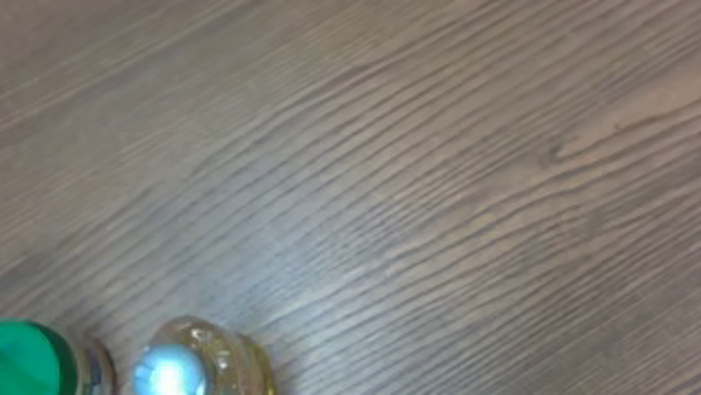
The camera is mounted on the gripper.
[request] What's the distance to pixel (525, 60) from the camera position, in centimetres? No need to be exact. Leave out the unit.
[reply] 50
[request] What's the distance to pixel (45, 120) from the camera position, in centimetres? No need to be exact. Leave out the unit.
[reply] 50
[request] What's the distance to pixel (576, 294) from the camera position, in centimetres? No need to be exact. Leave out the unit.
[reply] 46
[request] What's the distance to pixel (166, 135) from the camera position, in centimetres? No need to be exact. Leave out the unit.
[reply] 50
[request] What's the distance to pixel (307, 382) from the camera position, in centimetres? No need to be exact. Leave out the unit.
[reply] 45
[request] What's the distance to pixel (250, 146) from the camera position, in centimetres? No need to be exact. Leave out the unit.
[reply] 49
